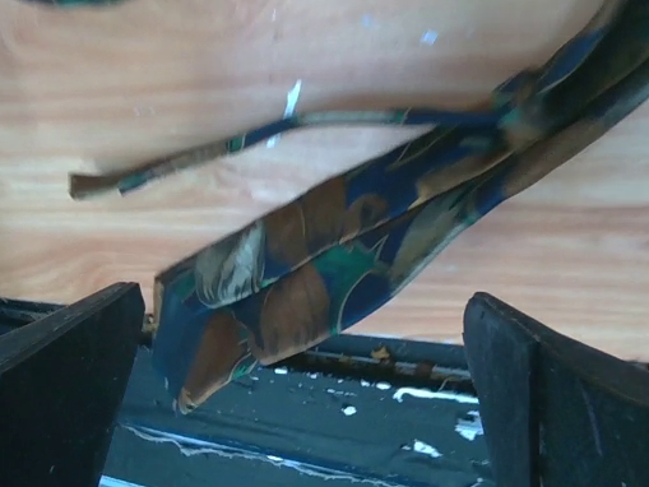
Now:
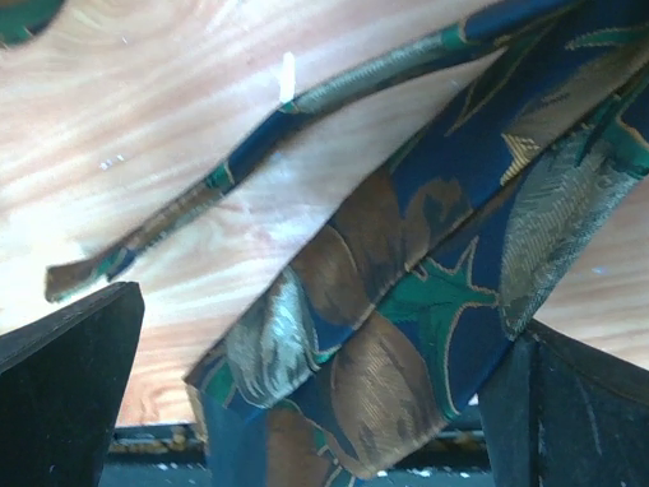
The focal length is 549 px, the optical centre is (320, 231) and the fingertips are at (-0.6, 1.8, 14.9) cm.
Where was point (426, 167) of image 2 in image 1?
[369, 185]
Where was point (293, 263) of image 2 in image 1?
[265, 218]
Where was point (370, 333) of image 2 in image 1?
[300, 275]
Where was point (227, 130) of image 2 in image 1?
[240, 116]
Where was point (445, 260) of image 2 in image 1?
[366, 243]
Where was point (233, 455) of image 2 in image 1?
[175, 337]
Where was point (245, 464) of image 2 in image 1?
[181, 346]
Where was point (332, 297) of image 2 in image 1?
[282, 246]
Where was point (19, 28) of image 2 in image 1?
[105, 0]
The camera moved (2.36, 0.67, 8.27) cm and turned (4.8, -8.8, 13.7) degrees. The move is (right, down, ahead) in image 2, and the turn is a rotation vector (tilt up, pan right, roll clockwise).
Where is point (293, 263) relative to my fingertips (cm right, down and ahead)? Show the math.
Match in image 1: (265, 218)
Lens distortion: small
Without the rotation = (265, 218) rotated by (-4.8, 8.8, -13.7) degrees = (353, 267)
Parallax in x = 353 - 293 = 60 px
Pixels from centre = 353 - 320 = 33 px
Depth = (focal length × move right - pixels from centre × move ahead) / parallax = (549 × 2.36 - 33 × 8.27) / 60 = (1295.64 - 272.91) / 60 = 1022.73 / 60 = 17.0 cm
Right of the camera = (x - centre x) × depth / focal length = (293 - 320) × 17.0 / 549 = -0.8 cm
Down from the camera = (y - centre y) × depth / focal length = (263 - 231) × 17.0 / 549 = 1.0 cm
Offset = (right, down, depth) - fingertips = (-0.8, 1.0, 17.0) - (-0.6, 1.8, 14.9) = (-0.2, -0.8, 2.1) cm
Between the fingers? no
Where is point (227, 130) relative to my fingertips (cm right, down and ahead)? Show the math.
Match in image 1: (240, 116)
Lens distortion: small
Without the rotation = (240, 116) rotated by (-4.8, 8.8, -13.7) degrees = (306, 176)
Parallax in x = 306 - 227 = 79 px
Pixels from centre = 306 - 320 = -14 px
Depth = (focal length × move right - pixels from centre × move ahead) / parallax = (549 × 2.36 - (-14) × 8.27) / 79 = (1295.64 - (-115.78)) / 79 = 1411.42 / 79 = 17.9 cm
Right of the camera = (x - centre x) × depth / focal length = (227 - 320) × 17.9 / 549 = -3.0 cm
Down from the camera = (y - centre y) × depth / focal length = (130 - 231) × 17.9 / 549 = -3.3 cm
Offset = (right, down, depth) - fingertips = (-3.0, -3.3, 17.9) - (-0.6, 1.8, 14.9) = (-2.4, -5.1, 3.0) cm
Between the fingers? no
